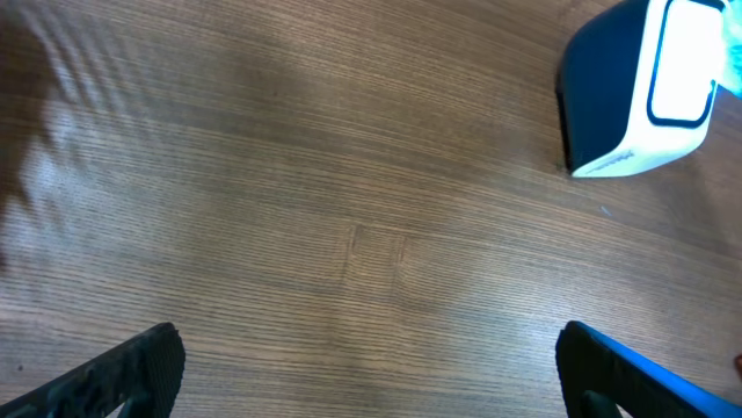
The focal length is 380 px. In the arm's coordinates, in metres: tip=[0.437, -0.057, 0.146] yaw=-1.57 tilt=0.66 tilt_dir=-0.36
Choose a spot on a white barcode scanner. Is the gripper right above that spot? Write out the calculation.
White barcode scanner: at (645, 56)
Where the gripper would land: (306, 296)
Offset right in the picture ≈ 0.207 m
Offset up in the picture ≈ 0.158 m
Picture right, in the arm's axes = (cos(yaw), sin(yaw)) = (cos(-1.57), sin(-1.57)) = (0.001, -1.000)
Picture up, in the arm's axes = (-sin(yaw), cos(yaw)) = (1.000, 0.001)
Move = offset right × picture right + offset up × picture up = 0.207 × (0.001, -1.000) + 0.158 × (1.000, 0.001) = (0.158, -0.207) m
New position = tip + move = (0.437, -0.057) + (0.158, -0.207) = (0.595, -0.264) m
Distance to move = √(0.158² + (-0.207)²) = 0.260 m
Lined up (within 0.02 m)? 0.260 ≥ 0.02, so no
